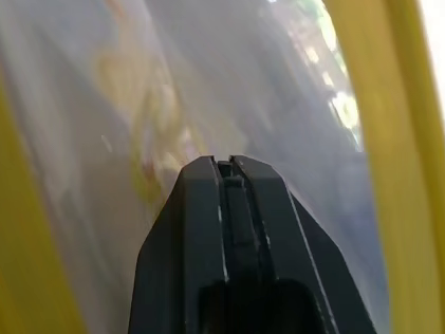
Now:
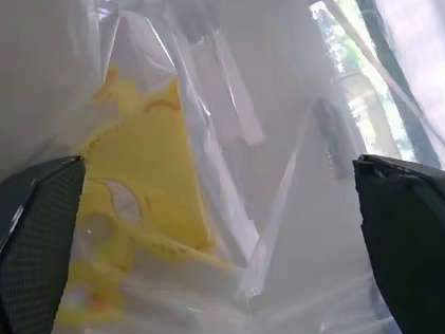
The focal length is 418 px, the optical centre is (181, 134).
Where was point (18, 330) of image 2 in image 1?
on the gripper
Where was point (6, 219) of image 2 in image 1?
on the gripper
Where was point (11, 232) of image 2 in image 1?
on the gripper
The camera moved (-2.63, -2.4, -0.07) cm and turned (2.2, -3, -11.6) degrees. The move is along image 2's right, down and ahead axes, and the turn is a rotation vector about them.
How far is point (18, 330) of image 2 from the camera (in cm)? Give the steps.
Same point in image 1: it moves with the camera, so can't triangulate
Depth: about 6.5 cm
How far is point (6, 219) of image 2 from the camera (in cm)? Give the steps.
Same point in image 1: it moves with the camera, so can't triangulate
Depth: about 6.7 cm
